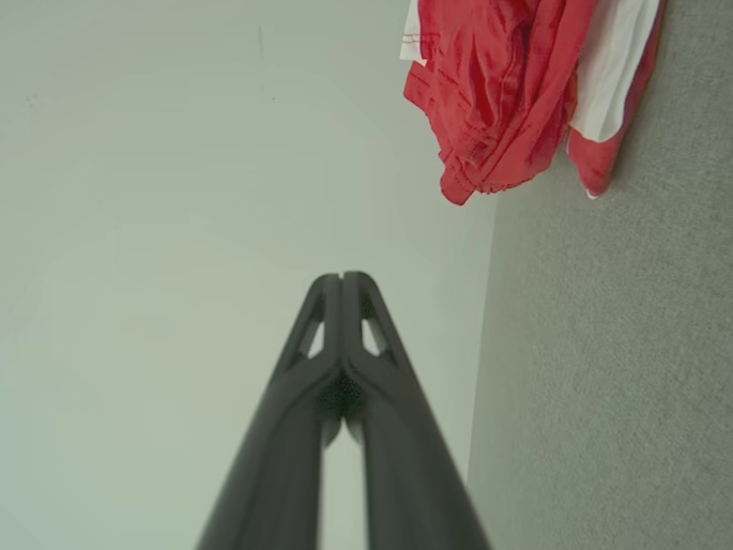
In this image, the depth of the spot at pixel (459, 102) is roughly 26 cm.
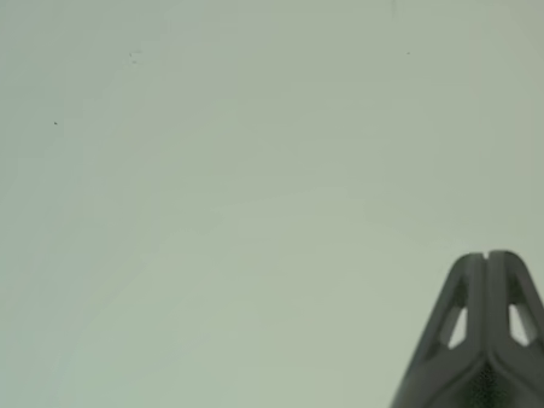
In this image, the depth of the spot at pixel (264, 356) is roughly 71 cm.
